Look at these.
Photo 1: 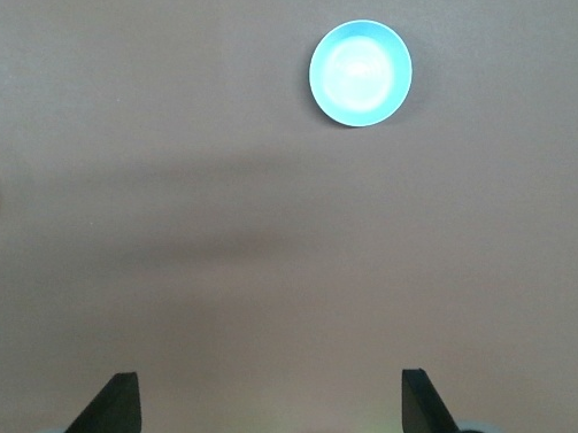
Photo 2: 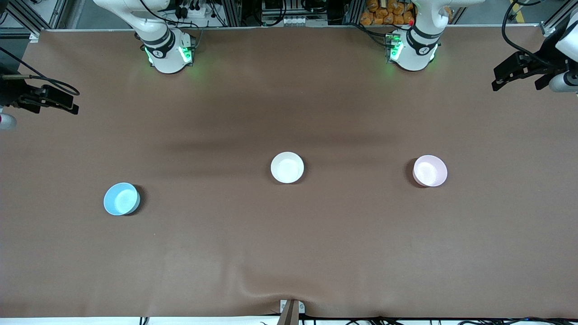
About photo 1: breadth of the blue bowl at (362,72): 12.2 cm
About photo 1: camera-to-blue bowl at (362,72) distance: 55.3 cm
